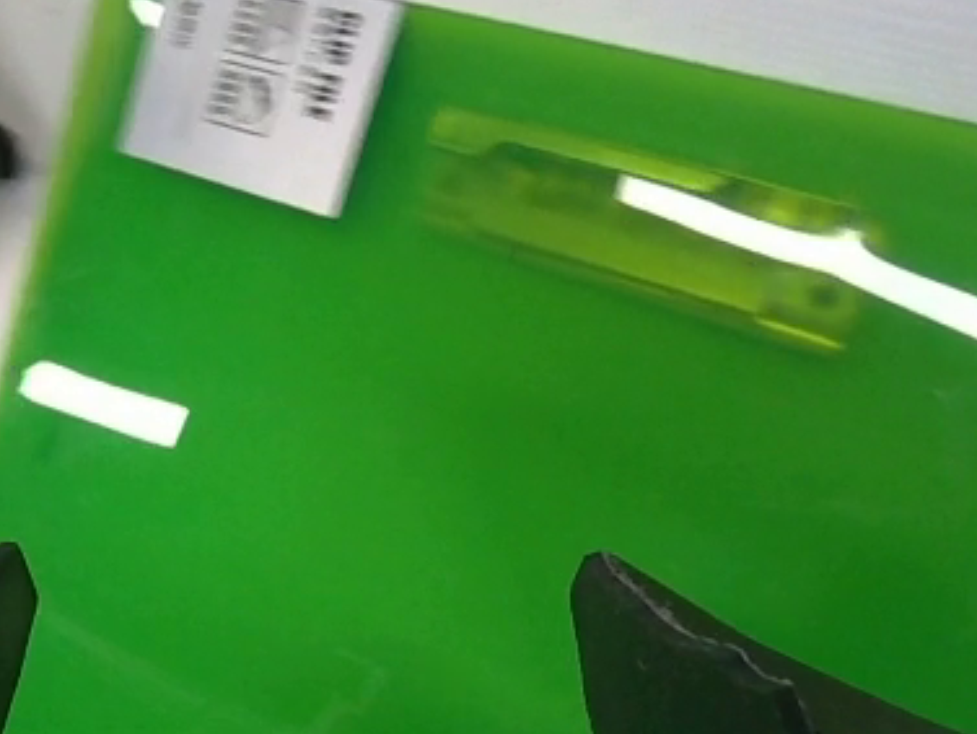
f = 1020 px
<question>Would the white label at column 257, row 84 remain out of reach after the fingertips travel 10 inches straight toward it?
A: Yes
B: No</question>
<answer>B</answer>
<question>Looking through the camera, how would the white label at column 257, row 84 have to move, left/right, up/down and forward/back, to end up at the green folder at column 817, row 356?
A: 4.7 inches to the right, 3.0 inches up, 2.1 inches back
B: 4.7 inches to the left, 3.0 inches down, 2.1 inches back
C: 4.7 inches to the right, 3.0 inches down, 2.1 inches back
D: 4.7 inches to the left, 3.0 inches up, 2.1 inches back</question>
<answer>C</answer>
